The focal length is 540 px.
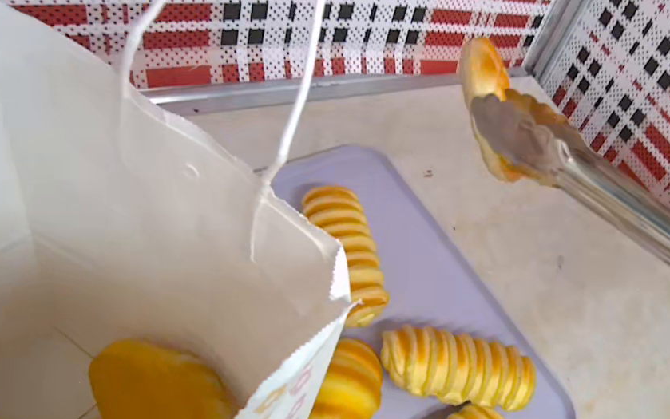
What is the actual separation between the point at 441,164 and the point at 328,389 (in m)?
0.34

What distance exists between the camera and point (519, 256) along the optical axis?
60.4 cm

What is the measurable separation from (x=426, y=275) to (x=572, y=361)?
0.587ft

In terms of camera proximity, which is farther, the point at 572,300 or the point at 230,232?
the point at 572,300

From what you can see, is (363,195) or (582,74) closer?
(363,195)

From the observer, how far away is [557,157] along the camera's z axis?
1.015 ft

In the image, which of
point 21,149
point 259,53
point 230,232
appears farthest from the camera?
point 259,53

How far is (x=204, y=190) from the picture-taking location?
0.880 ft

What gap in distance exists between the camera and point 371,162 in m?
0.64

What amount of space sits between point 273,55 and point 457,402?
46.4 centimetres

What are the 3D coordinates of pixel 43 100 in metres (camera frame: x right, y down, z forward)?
(-0.131, -0.048, 0.299)

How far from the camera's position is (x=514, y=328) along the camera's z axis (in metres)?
0.53

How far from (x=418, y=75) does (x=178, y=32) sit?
1.091ft

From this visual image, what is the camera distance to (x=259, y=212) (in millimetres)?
251

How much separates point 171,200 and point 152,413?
13.0 centimetres

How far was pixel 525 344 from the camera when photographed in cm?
52.0

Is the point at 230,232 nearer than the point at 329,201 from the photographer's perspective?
Yes

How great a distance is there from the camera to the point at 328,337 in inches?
8.48

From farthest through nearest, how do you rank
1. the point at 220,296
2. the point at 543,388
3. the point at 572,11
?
the point at 572,11, the point at 543,388, the point at 220,296

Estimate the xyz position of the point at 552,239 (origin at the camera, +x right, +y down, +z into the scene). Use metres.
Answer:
(0.273, 0.036, 0.632)

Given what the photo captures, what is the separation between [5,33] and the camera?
282 mm

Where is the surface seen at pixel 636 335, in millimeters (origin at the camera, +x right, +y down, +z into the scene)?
(351, 140, 565)

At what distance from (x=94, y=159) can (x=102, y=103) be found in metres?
0.04
